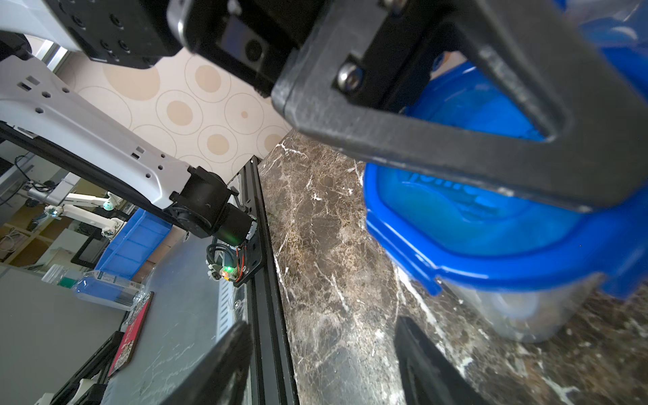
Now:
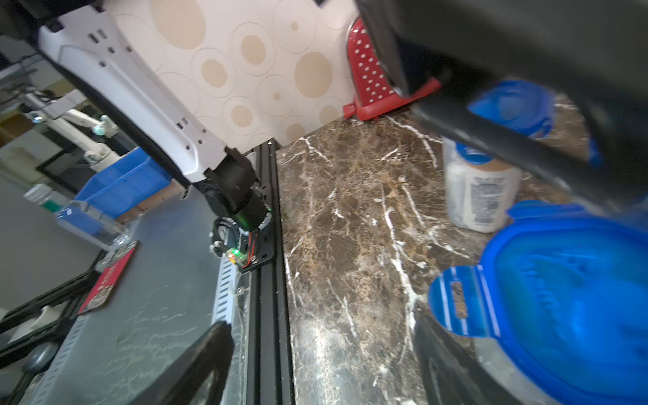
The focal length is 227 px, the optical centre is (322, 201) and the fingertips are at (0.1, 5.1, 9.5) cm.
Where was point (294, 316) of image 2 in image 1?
[288, 311]
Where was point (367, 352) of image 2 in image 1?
[361, 322]
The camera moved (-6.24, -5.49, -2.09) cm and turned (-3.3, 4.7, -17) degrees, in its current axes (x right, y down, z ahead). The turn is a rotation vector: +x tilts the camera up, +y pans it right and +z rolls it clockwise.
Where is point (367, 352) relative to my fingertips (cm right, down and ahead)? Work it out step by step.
Match in image 1: (361, 322)
Lens distortion: small
Without the rotation = (361, 322) rotated by (3.3, -4.7, 17) degrees = (308, 309)
Parallax in x = 308 - 367 = -59 px
Pixels from centre = 308 - 322 = -14 px
Depth = (focal length * move right - pixels from centre * move ahead) / parallax = (227 * (-6.24) - (-14) * (-2.09)) / (-59) = (-1416.48 - 29.26) / (-59) = -1445.74 / (-59) = 24.5 cm
Right of the camera: about 4.8 cm
Down from the camera: about 15.3 cm
From the fingertips = (right, down, depth) - fingertips = (4.8, 15.3, 24.5) - (0.1, 5.1, 9.5) = (4.7, 10.2, 15.0) cm
Would closing now pinch that exact spot? no
